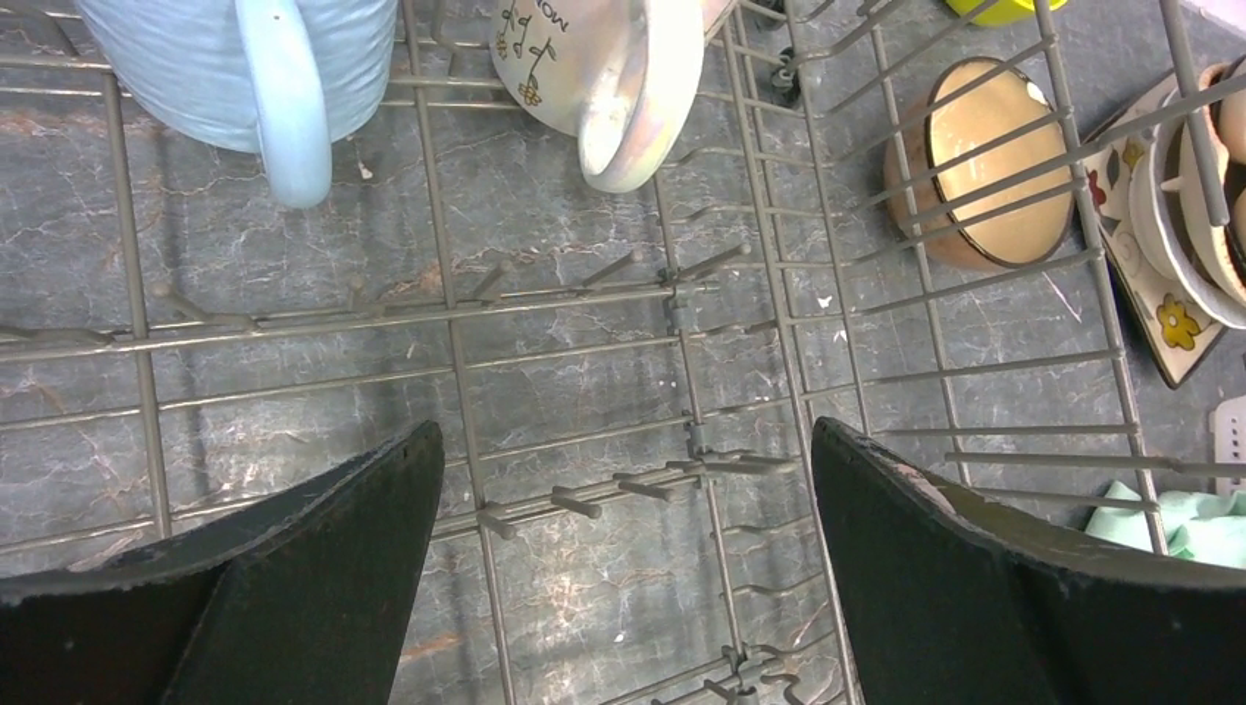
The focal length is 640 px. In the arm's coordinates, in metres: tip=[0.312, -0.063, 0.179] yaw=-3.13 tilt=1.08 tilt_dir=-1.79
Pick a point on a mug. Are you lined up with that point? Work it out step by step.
Mug: pixel (257, 74)
Where the gripper would land if lowered straight down: (489, 444)
Error right in the image ≈ -0.087 m
Error up in the image ≈ 0.092 m
Image right, in the arm's axes = (cos(yaw), sin(yaw)) = (cos(-3.13), sin(-3.13)) = (-1.000, -0.012)
Image up, in the arm's axes = (-sin(yaw), cos(yaw)) = (0.012, -1.000)
Move = error right * image right + error up * image up = -0.087 * (-1.000, -0.012) + 0.092 * (0.012, -1.000) = (0.088, -0.091) m
Target = tip + move = (0.312, -0.063) + (0.088, -0.091) = (0.400, -0.154) m
Distance to move = sqrt(0.088^2 + (-0.091)^2) = 0.127 m
Lined up (within 0.02 m)? 0.127 >= 0.02, so no
